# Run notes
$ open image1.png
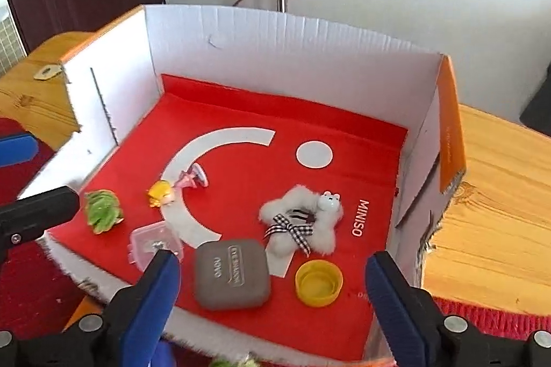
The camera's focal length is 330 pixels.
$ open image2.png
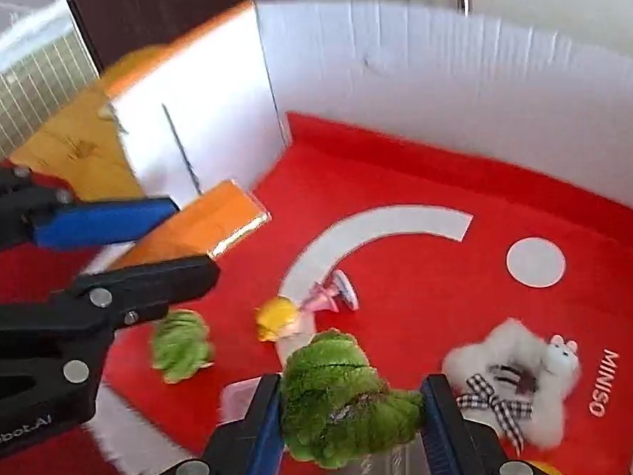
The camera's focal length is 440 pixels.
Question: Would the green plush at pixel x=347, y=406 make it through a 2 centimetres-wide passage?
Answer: no

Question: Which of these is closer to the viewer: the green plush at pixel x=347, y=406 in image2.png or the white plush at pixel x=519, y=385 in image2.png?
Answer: the green plush

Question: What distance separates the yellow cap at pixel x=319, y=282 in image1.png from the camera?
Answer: 20.3 centimetres

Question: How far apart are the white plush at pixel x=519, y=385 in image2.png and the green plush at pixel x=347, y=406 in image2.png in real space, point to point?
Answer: 9.7 centimetres

